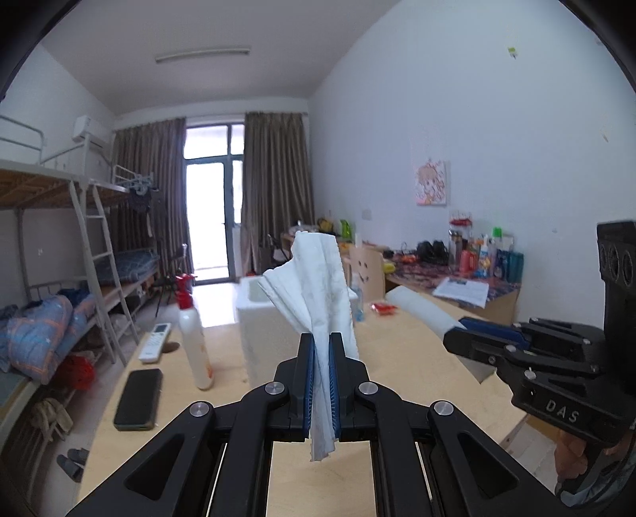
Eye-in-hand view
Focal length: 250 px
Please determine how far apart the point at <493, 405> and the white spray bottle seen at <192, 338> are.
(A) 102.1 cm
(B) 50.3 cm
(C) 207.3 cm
(B)
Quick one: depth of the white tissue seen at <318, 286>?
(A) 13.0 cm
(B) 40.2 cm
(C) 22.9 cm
(A)
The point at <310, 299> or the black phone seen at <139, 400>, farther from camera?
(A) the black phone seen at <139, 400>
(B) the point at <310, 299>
(A)
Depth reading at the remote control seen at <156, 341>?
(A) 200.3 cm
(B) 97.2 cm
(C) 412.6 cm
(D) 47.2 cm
(D)
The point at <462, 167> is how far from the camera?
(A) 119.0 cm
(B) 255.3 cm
(A)
